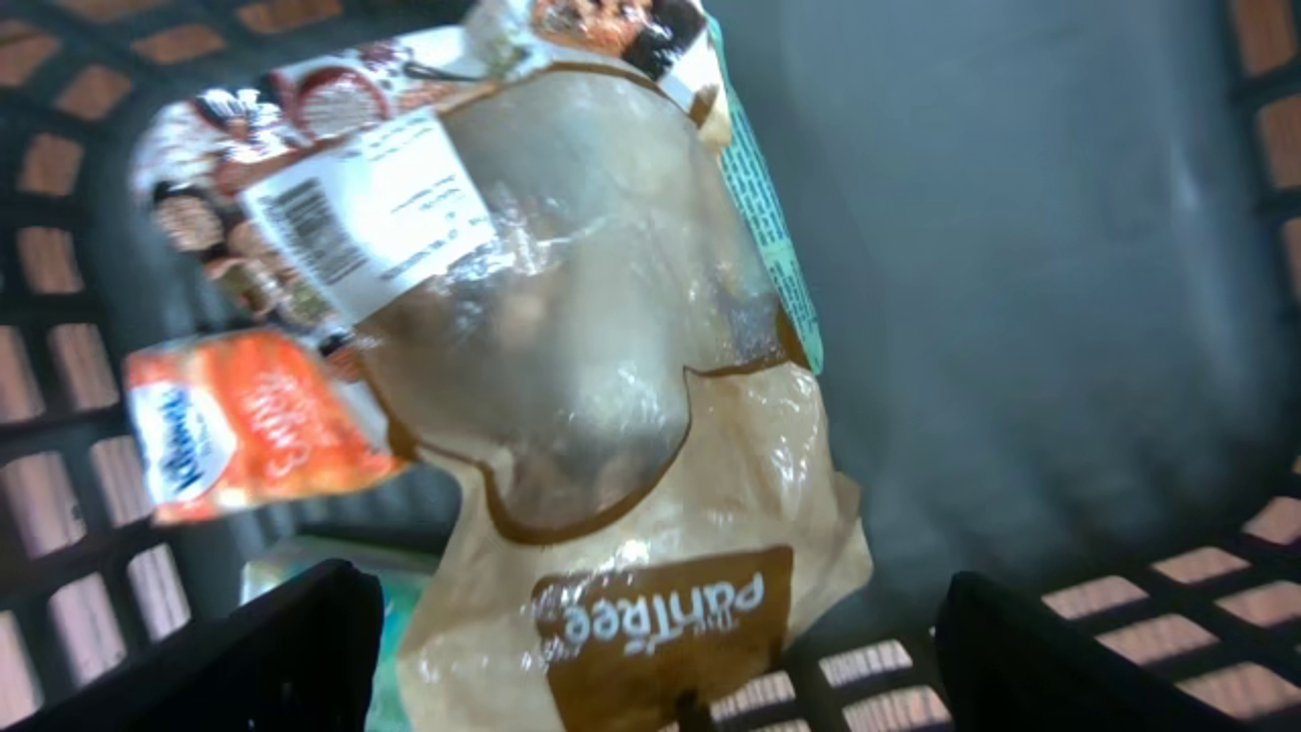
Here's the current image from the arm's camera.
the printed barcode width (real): 0.5 inches
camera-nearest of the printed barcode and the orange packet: the printed barcode
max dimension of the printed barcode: 0.9 inches
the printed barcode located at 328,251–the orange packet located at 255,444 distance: 2.8 inches
